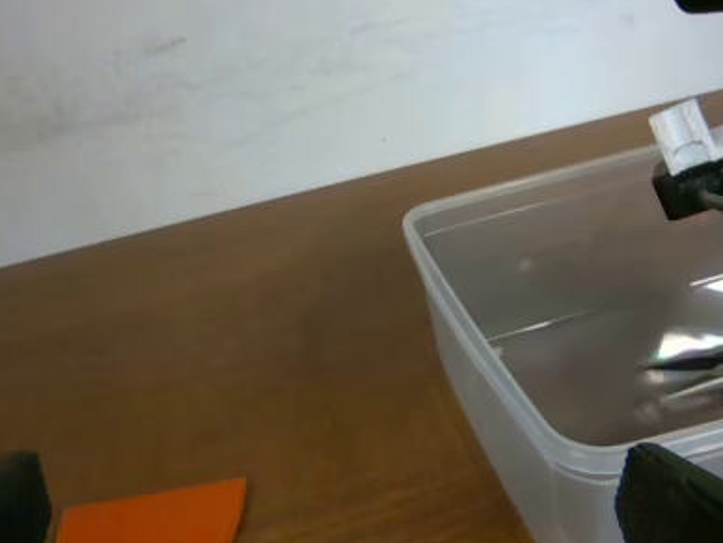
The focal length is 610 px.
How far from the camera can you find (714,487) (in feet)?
0.253

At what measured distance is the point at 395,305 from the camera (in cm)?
42.9

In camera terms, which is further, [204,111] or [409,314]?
[204,111]

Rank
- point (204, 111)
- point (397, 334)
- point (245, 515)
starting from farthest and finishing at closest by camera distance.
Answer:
1. point (204, 111)
2. point (397, 334)
3. point (245, 515)

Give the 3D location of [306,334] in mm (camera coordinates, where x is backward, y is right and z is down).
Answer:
(-416, -38, 43)

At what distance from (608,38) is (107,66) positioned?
49.2cm

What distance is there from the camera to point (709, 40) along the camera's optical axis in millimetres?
646

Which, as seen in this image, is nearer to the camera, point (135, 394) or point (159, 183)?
point (135, 394)

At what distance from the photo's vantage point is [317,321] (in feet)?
1.400

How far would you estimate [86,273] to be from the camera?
21.80 inches

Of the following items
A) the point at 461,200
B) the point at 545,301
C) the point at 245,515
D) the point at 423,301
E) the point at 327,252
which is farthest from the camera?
the point at 327,252

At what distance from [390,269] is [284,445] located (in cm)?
17.9

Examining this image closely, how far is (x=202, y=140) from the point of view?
58.0 cm

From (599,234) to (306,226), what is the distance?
0.909ft

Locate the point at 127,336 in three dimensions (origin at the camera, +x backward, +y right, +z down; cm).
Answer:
(-45.1, -17.7, 4.9)

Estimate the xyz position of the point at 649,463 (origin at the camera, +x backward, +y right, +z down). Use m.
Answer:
(-0.089, 0.042, 0.028)

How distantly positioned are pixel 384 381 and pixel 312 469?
0.073 m

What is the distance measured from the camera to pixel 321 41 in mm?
563

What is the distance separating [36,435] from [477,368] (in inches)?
11.63

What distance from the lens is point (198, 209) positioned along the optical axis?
2.001 ft

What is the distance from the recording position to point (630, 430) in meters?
0.306

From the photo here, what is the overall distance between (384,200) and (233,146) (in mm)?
158
